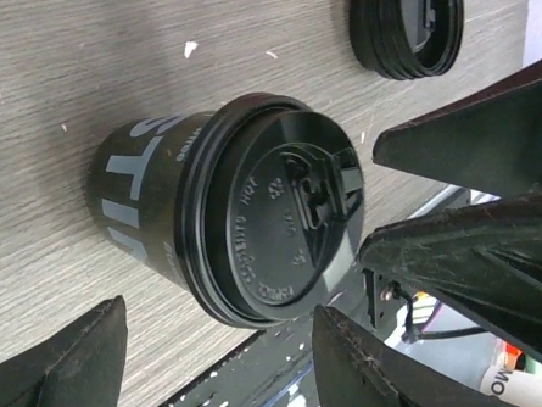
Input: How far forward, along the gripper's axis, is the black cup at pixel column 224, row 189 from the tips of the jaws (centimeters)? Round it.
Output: Looks like 4 centimeters.
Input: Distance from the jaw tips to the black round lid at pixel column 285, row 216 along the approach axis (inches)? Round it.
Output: Approximately 2 inches.
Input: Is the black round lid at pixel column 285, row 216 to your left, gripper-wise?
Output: No.
